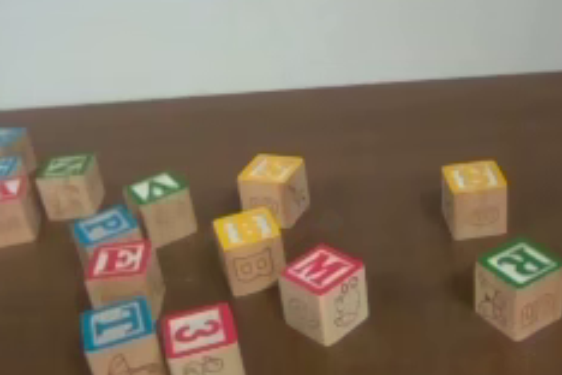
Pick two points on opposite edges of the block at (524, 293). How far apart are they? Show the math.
Physical size ≈ 4.0 cm
Opposite edges: (499, 248), (543, 325)
Size in pixels = √((543 − 499)² + (325 − 248)²) = 89 px
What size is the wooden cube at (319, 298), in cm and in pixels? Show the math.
Physical size ≈ 4.6 cm
Opposite edges: (287, 321), (363, 267)
Size in pixels = √((363 − 287)² + (321 − 267)²) = 93 px
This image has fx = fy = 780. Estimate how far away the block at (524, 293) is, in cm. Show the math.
Depth = focal length × physical size / size in pixels = 780 × 4.0 / 89 = 35.1 cm
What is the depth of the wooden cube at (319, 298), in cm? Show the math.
Depth = focal length × physical size / size in pixels = 780 × 4.6 / 93 = 38.6 cm
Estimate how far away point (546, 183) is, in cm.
47.1
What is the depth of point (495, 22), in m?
0.60
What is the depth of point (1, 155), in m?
0.51
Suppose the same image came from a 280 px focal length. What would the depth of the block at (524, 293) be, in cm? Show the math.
Depth = focal length × physical size / size in pixels = 280 × 4.0 / 89 = 12.6 cm
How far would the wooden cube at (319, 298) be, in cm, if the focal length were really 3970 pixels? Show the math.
Depth = focal length × physical size / size in pixels = 3970 × 4.6 / 93 = 196.4 cm
